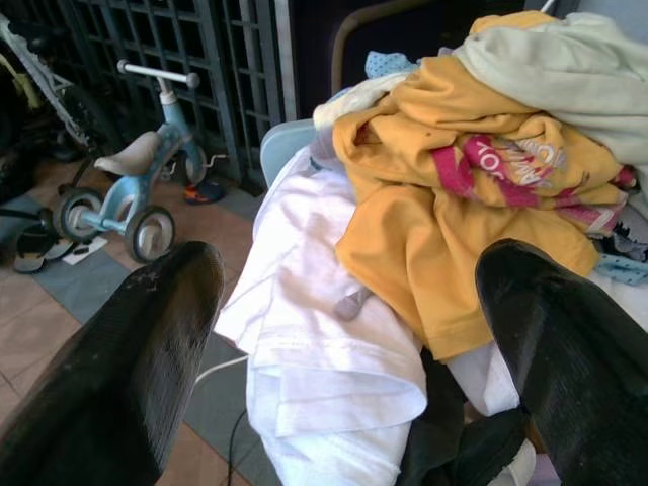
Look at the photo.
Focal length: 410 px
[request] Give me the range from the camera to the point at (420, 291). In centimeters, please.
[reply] 26.5
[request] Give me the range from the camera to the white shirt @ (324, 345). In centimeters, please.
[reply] 25.7
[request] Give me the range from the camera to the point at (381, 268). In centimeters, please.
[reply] 27.9
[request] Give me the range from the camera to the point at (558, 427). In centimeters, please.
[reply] 7.2
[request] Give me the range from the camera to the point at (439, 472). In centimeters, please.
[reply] 22.0
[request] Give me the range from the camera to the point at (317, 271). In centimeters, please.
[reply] 30.0
